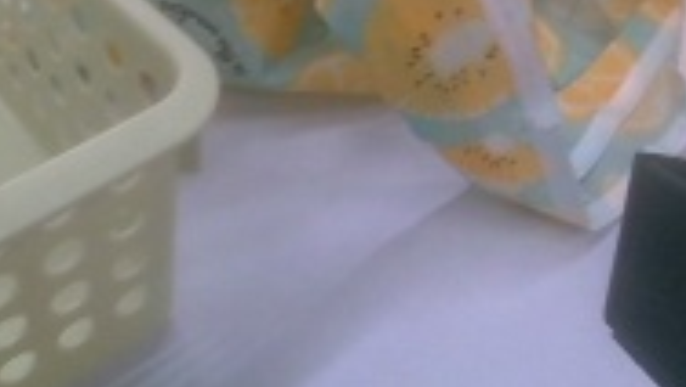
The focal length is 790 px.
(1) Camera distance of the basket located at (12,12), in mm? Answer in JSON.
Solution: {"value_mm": 210}
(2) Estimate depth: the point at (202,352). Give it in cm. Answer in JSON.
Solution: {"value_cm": 20.4}
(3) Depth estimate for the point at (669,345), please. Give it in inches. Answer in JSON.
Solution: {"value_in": 3.7}
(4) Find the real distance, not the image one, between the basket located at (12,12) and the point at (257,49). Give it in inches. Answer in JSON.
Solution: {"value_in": 2.9}
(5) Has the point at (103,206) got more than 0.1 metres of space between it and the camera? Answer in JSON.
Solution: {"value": true}
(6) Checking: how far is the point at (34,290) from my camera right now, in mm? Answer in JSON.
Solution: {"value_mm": 148}
